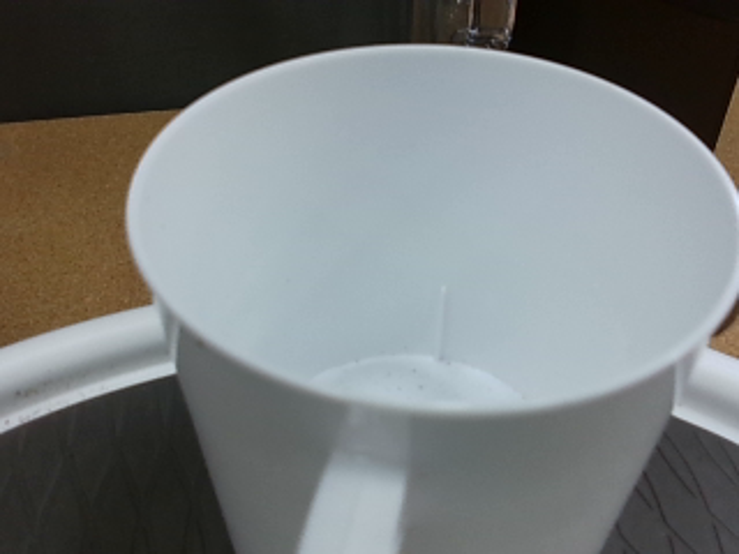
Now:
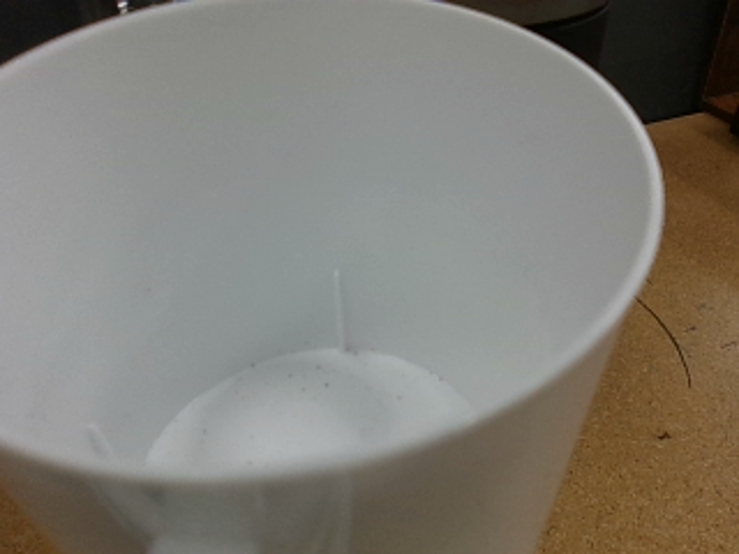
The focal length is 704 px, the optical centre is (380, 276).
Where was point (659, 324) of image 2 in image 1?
out of view
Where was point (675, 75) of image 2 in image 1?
out of view
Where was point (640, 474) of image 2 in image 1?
out of view
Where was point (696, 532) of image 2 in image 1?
out of view
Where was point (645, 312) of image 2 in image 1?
out of view
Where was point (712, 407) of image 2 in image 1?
out of view
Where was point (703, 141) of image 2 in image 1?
out of view
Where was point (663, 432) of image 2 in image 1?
out of view
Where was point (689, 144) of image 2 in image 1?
out of view
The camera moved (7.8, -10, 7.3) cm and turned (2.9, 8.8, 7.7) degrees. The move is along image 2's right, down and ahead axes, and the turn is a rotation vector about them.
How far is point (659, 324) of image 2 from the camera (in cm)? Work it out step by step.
Same point in image 1: out of view, so can't triangulate
Depth ≈ 53.3 cm
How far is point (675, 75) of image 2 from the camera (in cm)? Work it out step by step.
Same point in image 1: out of view, so can't triangulate
Depth ≈ 83.9 cm
